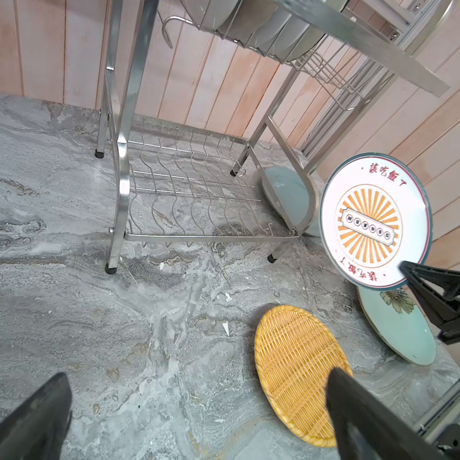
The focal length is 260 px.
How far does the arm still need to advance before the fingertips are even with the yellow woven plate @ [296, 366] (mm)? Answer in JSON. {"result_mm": 205}
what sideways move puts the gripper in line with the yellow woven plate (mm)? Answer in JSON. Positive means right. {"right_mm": 153}
